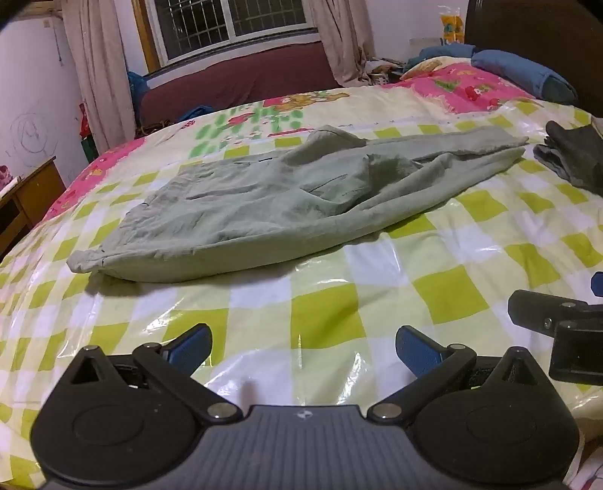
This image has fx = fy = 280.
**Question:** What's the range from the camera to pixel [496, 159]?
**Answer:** Roughly 0.372 meters.

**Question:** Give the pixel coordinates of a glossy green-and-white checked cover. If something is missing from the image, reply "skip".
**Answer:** [377, 301]

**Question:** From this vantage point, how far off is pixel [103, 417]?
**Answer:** Around 0.046 meters.

